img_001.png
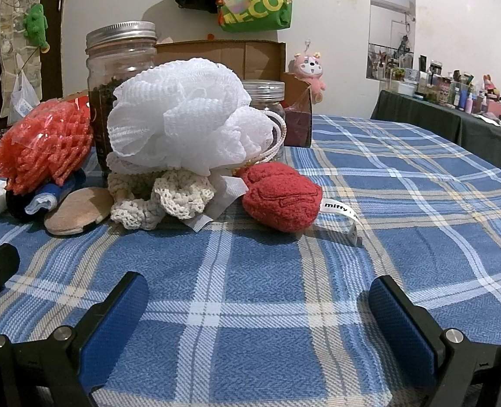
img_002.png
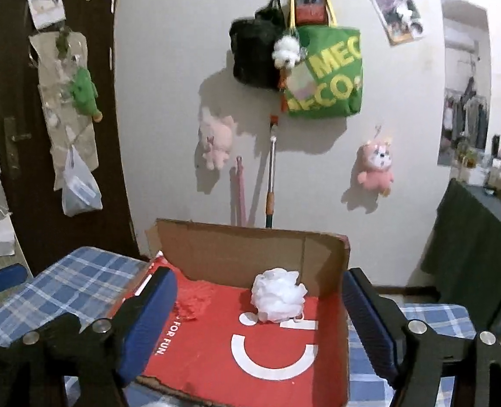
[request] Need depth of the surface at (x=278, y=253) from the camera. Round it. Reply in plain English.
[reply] The range from the camera to the surface at (x=278, y=253) is 18 inches.
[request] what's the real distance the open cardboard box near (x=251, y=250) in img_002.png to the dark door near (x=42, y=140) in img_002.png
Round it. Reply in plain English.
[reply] The open cardboard box near (x=251, y=250) in img_002.png and the dark door near (x=42, y=140) in img_002.png are 43 inches apart.
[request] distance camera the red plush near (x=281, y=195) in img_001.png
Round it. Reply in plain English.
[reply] The red plush near (x=281, y=195) in img_001.png has a depth from the camera of 5 inches.
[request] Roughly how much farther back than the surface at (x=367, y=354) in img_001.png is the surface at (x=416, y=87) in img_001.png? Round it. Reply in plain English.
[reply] The surface at (x=416, y=87) in img_001.png sits deeper in the scene than the surface at (x=367, y=354) in img_001.png, by 41 inches.
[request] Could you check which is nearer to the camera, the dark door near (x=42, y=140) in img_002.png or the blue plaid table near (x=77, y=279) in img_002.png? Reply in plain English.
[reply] Depth-wise, of the dark door near (x=42, y=140) in img_002.png and the blue plaid table near (x=77, y=279) in img_002.png, the nearer is the blue plaid table.
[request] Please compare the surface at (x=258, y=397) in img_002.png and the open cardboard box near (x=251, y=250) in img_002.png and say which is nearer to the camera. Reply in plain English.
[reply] Looking at the surface at (x=258, y=397) in img_002.png and the open cardboard box near (x=251, y=250) in img_002.png, the camera sits closer to the surface at (x=258, y=397) in img_002.png.
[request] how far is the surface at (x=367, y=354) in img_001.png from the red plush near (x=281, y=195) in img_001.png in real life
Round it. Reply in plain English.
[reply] As the crow flies, the red plush near (x=281, y=195) in img_001.png to the surface at (x=367, y=354) in img_001.png is 3 inches.
